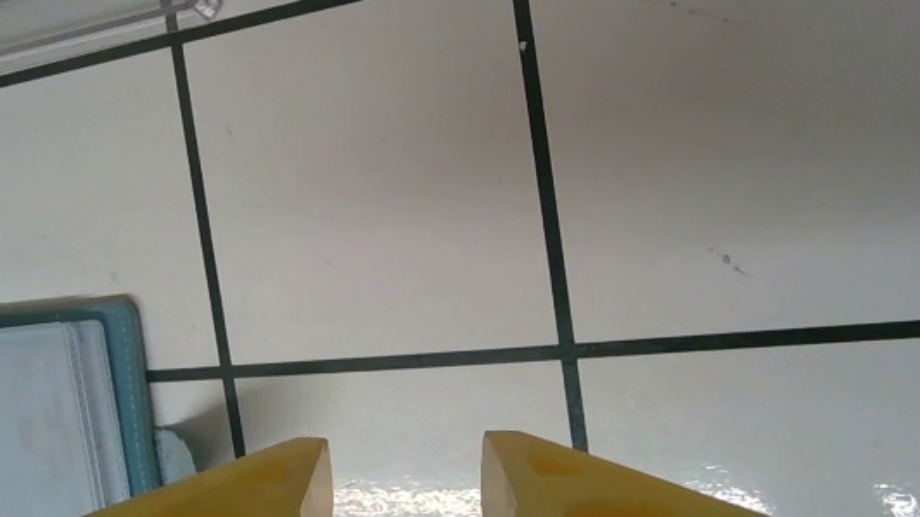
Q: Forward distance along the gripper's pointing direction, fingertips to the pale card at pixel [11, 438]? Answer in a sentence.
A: The along-axis distance from the fingertips to the pale card at pixel [11, 438] works out to 9.8 centimeters.
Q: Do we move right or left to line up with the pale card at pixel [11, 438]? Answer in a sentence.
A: To line up with the pale card at pixel [11, 438], the gripper must shift left.
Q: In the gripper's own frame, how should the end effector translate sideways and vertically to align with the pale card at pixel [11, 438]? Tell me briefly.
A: Go 12.7 centimeters left and 9.1 centimeters down.
